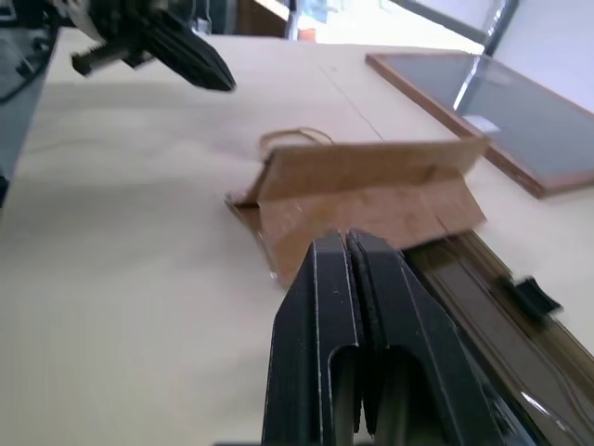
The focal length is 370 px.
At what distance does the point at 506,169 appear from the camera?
453 millimetres

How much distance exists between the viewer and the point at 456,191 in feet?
1.167

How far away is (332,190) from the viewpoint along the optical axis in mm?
294

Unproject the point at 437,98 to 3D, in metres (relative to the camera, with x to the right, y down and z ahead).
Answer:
(0.219, -0.189, 0.552)

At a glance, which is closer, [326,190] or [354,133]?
[326,190]

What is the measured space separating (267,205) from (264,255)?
37 mm

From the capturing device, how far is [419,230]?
304 mm

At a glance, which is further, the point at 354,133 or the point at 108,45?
the point at 354,133

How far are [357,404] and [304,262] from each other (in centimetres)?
2.9

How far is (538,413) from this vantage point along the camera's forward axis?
0.222 metres

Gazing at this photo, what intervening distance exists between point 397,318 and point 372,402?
1.5 centimetres

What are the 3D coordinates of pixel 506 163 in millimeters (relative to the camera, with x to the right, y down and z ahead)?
(264, -73, 451)

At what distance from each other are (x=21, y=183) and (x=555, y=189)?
0.545 m

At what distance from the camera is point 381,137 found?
458 millimetres

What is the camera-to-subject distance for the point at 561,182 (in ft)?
1.435

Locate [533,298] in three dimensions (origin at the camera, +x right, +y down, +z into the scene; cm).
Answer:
(18.5, 5.8, 28.0)

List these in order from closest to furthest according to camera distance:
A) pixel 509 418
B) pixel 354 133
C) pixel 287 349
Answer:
pixel 287 349 < pixel 509 418 < pixel 354 133

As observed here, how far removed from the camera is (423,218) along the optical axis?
316mm

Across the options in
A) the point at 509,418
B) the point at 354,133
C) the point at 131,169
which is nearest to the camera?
the point at 509,418

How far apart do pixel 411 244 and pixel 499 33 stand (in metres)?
0.867

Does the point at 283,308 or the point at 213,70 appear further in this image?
the point at 213,70

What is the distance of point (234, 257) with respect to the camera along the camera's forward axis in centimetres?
26.7
